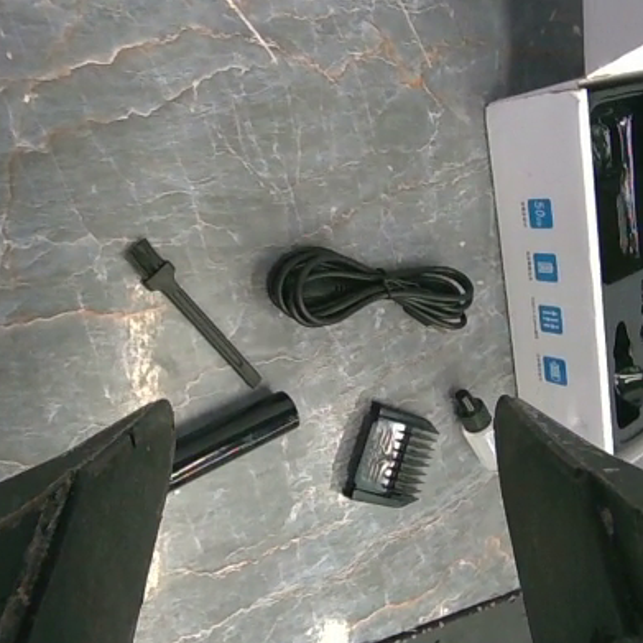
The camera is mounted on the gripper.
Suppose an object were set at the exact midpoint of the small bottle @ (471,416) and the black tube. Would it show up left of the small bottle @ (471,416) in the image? yes
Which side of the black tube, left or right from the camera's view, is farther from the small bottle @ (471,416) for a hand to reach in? left
